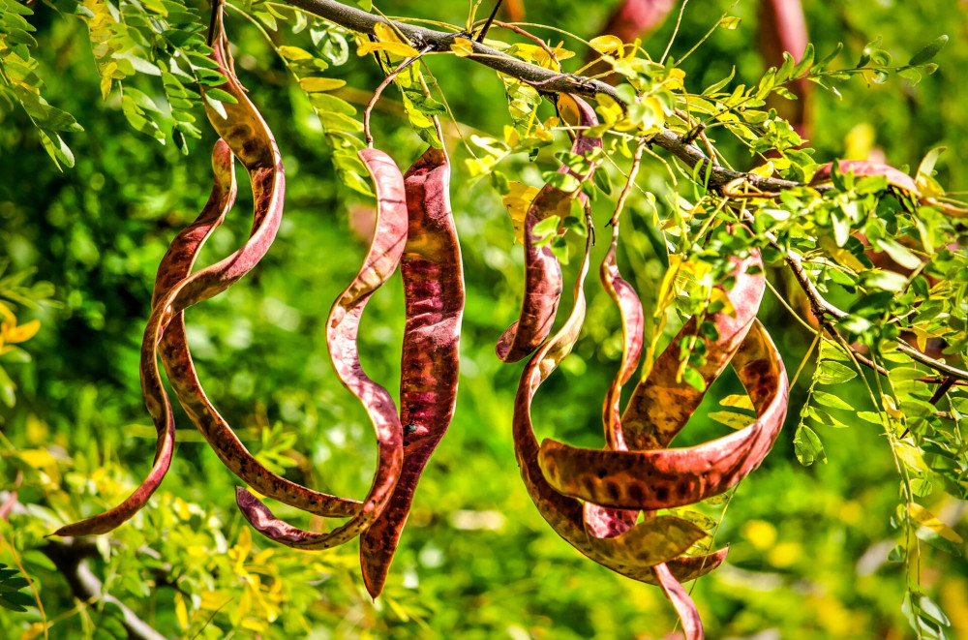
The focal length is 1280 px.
> Is the yellow leaf located at x=519, y=206 small enough across to fit a 3cm opening? True or false?
true
> Do you know how wide the curved brown seed pod located at x=422, y=349 is?
2.7cm
> Okay, and how long is the yellow leaf located at x=519, y=206?
3.2cm
> How much length does the curved brown seed pod located at x=422, y=349 have?
21.8cm
